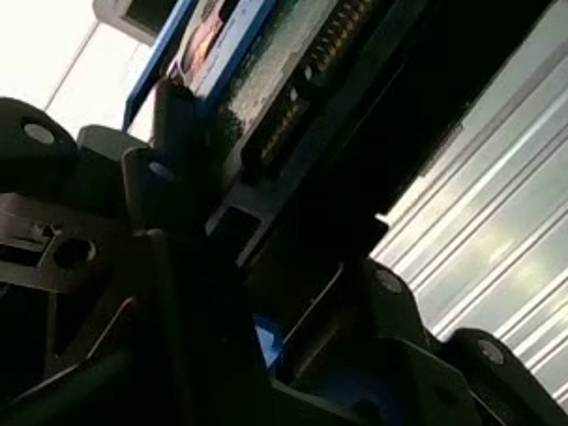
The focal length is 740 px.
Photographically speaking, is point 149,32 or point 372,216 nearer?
point 372,216

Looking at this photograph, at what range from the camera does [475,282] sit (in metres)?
0.504

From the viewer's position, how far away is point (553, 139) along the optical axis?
0.456 m

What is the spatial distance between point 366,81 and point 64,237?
0.052 meters

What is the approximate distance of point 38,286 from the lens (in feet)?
0.369

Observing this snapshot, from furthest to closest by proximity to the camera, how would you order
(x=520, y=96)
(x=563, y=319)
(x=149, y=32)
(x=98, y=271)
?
(x=563, y=319) → (x=520, y=96) → (x=149, y=32) → (x=98, y=271)

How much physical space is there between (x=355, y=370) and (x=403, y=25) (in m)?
0.051

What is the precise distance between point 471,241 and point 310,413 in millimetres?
414

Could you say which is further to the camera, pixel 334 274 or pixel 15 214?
pixel 334 274

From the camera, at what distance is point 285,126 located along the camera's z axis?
0.121 m

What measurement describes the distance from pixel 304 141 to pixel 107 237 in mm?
35

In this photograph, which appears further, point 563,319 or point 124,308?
point 563,319

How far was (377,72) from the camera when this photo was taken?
4.55 inches

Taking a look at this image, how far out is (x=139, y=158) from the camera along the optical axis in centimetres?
12.0

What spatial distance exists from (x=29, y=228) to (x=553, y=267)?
450mm

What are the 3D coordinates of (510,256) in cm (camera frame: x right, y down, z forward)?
(14.2, 2.7, 49.6)

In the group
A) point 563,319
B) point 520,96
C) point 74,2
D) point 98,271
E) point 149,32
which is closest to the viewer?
point 98,271

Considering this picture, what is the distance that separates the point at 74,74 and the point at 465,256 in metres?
0.268

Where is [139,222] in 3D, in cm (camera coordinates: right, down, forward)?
(-2.0, 0.1, 10.3)

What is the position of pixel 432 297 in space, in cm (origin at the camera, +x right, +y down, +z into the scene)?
(9.5, 5.5, 50.4)

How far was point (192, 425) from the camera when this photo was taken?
0.073 m

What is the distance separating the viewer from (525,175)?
46.5cm

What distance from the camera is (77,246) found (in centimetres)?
11.4
